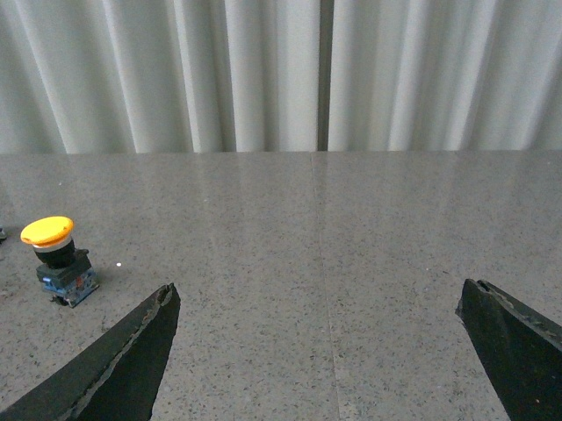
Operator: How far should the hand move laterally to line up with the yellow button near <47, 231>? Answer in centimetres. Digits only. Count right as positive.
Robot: -20.1
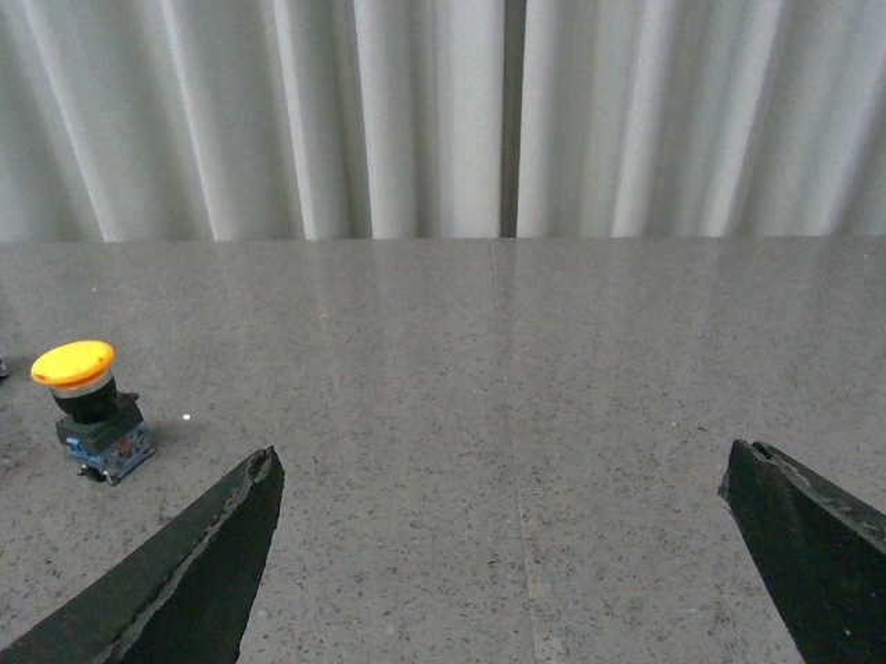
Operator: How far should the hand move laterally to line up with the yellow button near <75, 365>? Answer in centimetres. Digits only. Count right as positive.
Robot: -20.0
